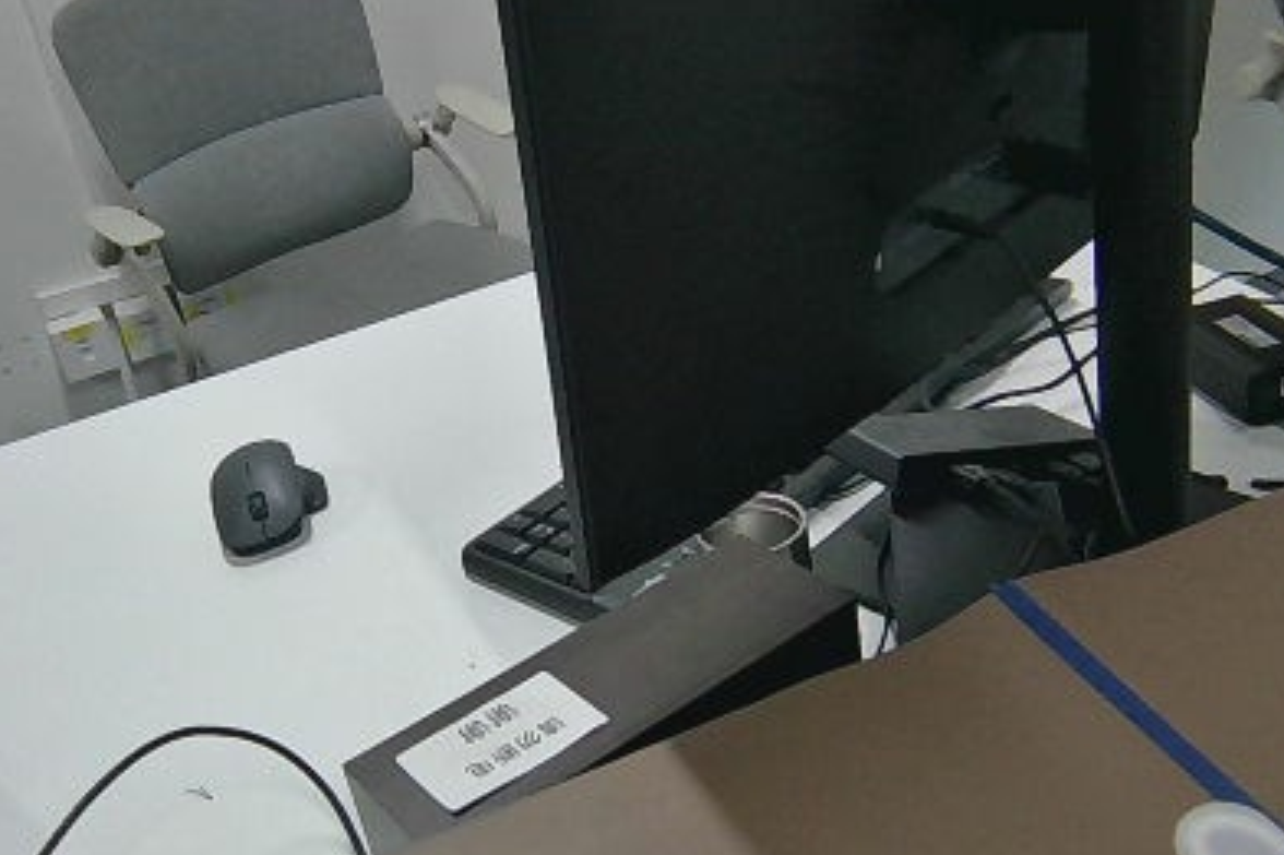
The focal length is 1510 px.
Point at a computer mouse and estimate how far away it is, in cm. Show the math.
Pixel: (266, 496)
Edge pixels: (217, 519), (310, 472)
Size in pixels = √((310 − 217)² + (519 − 472)²) = 104 px
Actual size ≈ 6.5 cm
Depth = focal length × actual size ÷ size in pixels = 1510 × 6.5 ÷ 104 = 94.4 cm
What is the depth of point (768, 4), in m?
0.548
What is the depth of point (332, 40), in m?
2.192
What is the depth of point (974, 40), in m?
0.642
